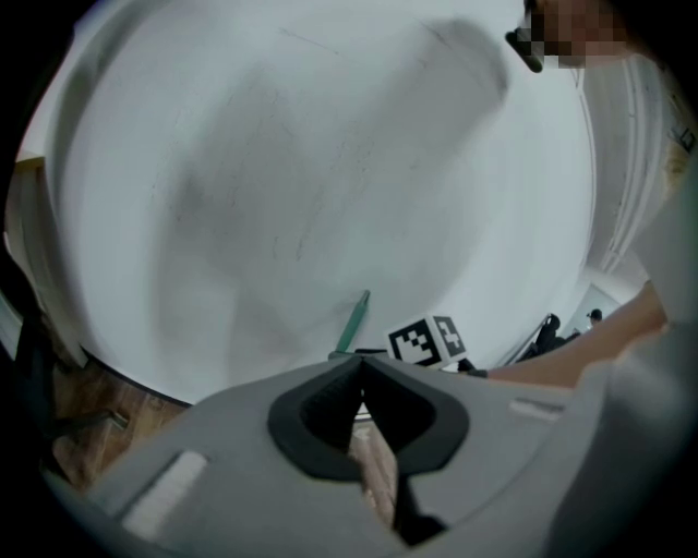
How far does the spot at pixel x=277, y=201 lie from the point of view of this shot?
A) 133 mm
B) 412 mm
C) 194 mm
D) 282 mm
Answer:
C
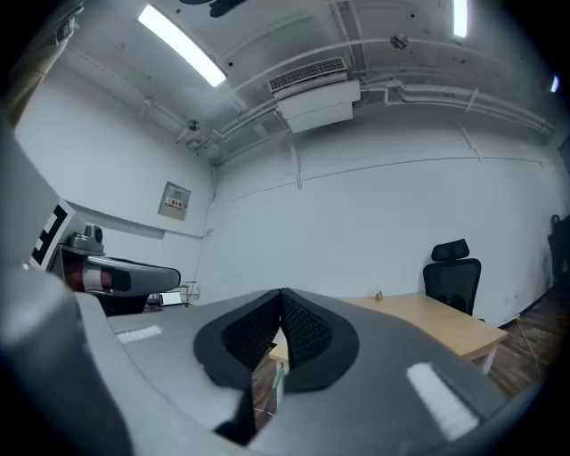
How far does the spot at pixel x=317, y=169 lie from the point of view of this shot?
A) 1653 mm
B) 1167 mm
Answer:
A
